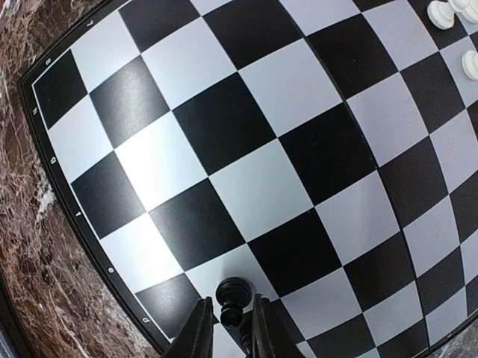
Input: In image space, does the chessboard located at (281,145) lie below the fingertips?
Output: No.
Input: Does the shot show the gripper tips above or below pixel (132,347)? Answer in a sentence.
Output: The gripper tips appear above pixel (132,347) in the shot.
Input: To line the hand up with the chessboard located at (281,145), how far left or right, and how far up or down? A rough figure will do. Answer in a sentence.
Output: That's 2 cm right and 6 cm up.
